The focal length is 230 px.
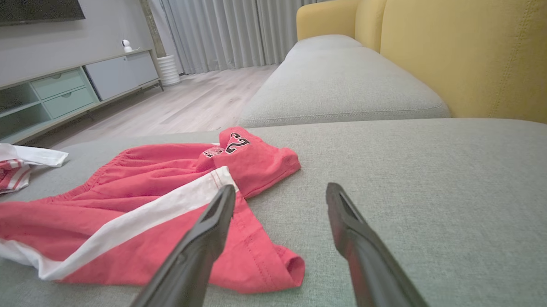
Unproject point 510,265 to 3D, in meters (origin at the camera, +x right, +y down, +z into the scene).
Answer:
(0.169, 0.079, 0.143)

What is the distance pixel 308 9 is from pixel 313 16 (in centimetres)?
8.7

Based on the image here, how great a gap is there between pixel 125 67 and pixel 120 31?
2.231ft

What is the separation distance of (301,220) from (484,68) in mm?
542

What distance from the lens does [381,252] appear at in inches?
2.64

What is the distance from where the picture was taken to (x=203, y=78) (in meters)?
3.40

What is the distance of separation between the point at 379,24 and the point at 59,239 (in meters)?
1.71

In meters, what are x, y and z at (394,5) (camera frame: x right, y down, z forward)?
(0.578, -0.707, 1.104)

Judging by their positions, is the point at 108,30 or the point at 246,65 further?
the point at 246,65

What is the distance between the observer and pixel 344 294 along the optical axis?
144mm

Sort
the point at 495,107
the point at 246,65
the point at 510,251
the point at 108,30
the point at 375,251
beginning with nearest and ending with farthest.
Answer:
the point at 375,251
the point at 510,251
the point at 495,107
the point at 108,30
the point at 246,65

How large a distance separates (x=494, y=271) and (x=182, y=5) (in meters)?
4.28

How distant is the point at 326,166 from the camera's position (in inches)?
10.64

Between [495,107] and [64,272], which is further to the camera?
[495,107]

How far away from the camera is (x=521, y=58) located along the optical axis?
39.8cm

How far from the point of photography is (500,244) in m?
0.16

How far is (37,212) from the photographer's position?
0.20 metres

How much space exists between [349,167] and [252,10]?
12.249 ft

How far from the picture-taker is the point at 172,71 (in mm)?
3192

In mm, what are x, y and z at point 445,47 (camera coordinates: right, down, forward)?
(462, -285, 606)

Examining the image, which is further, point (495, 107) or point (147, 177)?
point (495, 107)

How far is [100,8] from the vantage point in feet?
8.17

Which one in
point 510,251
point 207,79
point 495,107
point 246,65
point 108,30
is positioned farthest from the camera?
point 246,65
